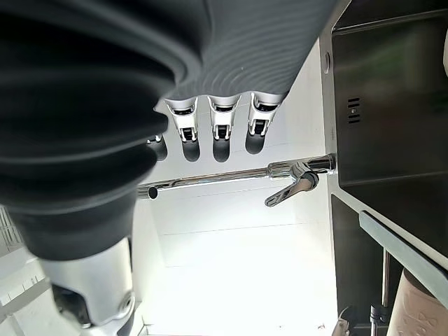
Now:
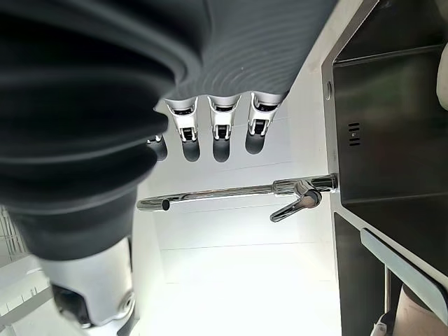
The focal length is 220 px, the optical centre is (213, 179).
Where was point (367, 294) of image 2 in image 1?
[364, 274]
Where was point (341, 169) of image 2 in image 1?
[340, 148]
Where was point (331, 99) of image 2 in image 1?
[330, 73]
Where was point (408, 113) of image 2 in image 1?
[411, 86]
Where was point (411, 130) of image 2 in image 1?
[414, 105]
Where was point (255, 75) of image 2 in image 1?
on the gripper
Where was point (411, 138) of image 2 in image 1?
[414, 113]
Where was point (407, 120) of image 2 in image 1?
[410, 93]
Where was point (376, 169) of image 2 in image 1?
[376, 148]
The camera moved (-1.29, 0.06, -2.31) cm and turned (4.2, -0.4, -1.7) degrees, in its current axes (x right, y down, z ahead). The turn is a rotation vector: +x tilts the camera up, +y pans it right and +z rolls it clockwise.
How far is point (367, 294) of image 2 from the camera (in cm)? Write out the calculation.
Match in image 1: (364, 274)
Lens distortion: small
Without the rotation = (364, 274) rotated by (-4.2, 0.4, 1.7) degrees = (369, 299)
Parallax in y = 299 - 294 = 5 px, too small to triangulate
Depth ≈ 54.0 cm
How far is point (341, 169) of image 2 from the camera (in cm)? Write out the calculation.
Match in image 1: (340, 148)
Lens distortion: small
Without the rotation = (340, 148) rotated by (-4.2, 0.4, 1.7) degrees = (342, 168)
Parallax in x = 342 - 341 = 1 px, too small to triangulate
Depth ≈ 47.2 cm
